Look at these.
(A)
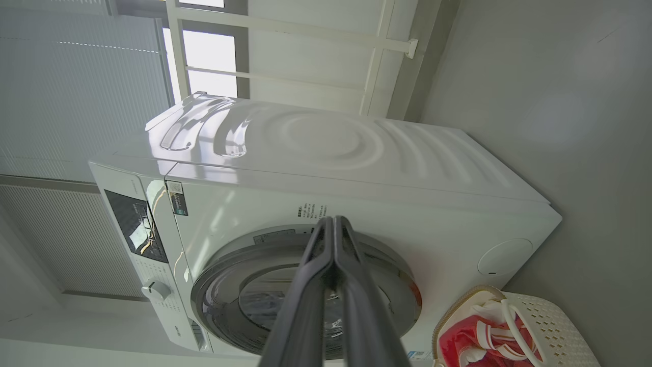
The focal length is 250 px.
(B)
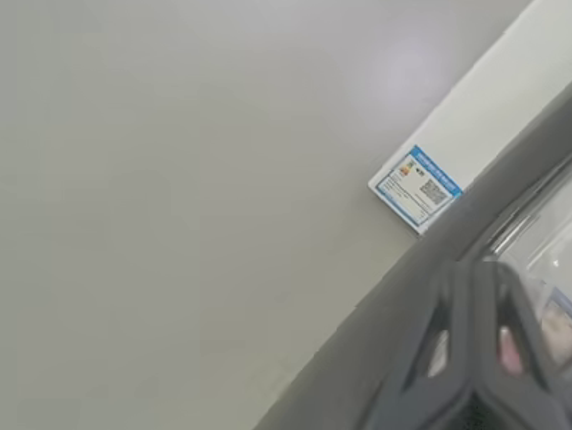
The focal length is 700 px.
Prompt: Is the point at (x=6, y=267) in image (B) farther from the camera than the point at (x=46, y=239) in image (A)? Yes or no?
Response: no

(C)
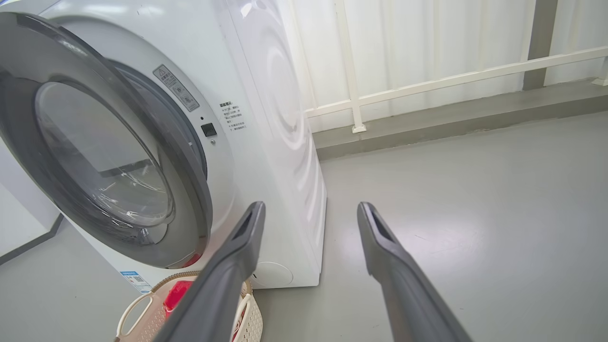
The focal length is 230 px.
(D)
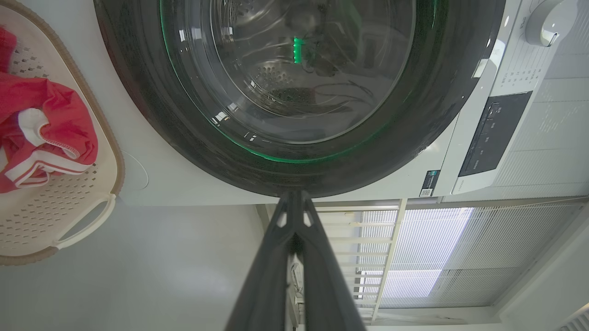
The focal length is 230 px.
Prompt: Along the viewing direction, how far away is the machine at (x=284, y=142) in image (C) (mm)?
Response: about 512 mm

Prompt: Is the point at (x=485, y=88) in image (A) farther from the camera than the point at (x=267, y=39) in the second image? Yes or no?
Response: no

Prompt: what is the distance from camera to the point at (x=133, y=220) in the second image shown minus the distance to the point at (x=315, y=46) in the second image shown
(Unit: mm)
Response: about -155 mm

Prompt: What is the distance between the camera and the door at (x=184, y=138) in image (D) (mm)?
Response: about 343 mm

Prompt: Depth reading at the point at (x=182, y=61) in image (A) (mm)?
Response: about 1071 mm

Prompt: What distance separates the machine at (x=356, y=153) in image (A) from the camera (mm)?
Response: about 532 mm

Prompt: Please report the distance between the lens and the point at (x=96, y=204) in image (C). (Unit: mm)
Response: about 518 mm

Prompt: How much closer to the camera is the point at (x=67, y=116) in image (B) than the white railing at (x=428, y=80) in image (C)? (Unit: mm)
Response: 427 mm

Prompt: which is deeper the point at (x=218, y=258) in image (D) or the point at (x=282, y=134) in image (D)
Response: the point at (x=218, y=258) in image (D)

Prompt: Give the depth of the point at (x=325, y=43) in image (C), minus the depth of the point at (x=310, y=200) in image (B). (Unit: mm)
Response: 320 mm

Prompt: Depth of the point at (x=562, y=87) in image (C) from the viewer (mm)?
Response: about 1066 mm

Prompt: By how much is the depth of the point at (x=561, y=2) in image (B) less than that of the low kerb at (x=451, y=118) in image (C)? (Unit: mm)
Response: 653 mm

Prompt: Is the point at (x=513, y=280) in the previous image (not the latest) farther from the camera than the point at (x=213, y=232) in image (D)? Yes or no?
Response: no

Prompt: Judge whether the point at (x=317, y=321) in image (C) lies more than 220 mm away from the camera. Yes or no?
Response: yes

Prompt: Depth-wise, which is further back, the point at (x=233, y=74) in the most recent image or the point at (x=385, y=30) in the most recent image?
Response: the point at (x=233, y=74) in the most recent image

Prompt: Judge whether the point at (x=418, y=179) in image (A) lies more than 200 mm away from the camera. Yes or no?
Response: yes

